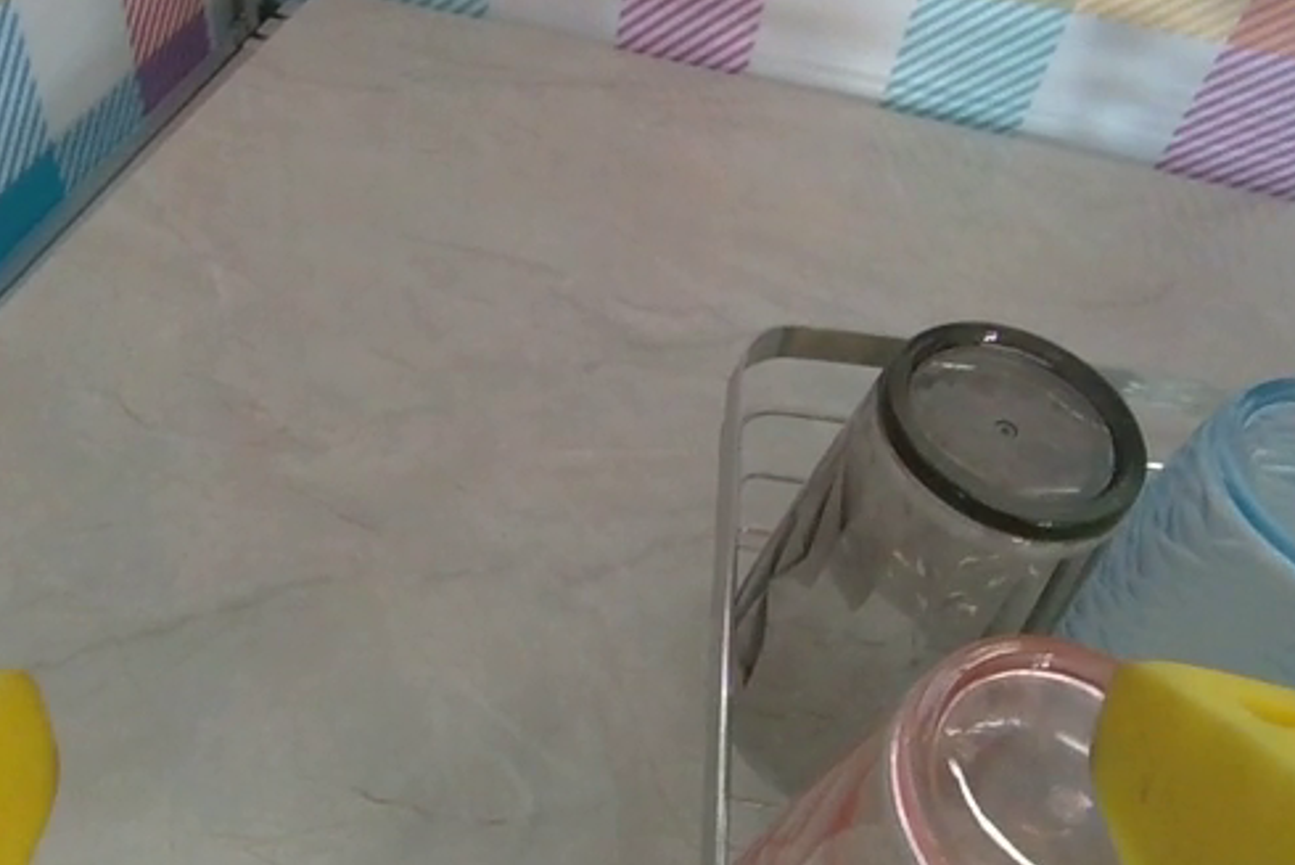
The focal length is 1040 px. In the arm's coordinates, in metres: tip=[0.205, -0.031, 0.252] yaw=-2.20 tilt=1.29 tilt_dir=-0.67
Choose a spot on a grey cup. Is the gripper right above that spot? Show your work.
Grey cup: at (936, 530)
Going straight down, the gripper lands: below the image
Gap right in the image ≈ 0.090 m
Gap up in the image ≈ 0.090 m
Image right, in the arm's axes = (cos(yaw), sin(yaw)) = (cos(-2.20), sin(-2.20)) = (-0.589, -0.808)
Image up, in the arm's axes = (-sin(yaw), cos(yaw)) = (0.808, -0.589)
Move = gap right · image right + gap up · image up = 0.090 · (-0.589, -0.808) + 0.090 · (0.808, -0.589) = (0.020, -0.126) m
New position = tip + move = (0.205, -0.031) + (0.020, -0.126) = (0.225, -0.157) m
Distance to move = √(0.020² + (-0.126)²) = 0.128 m
Lined up (within 0.02 m)? 0.128 ≥ 0.02, so no
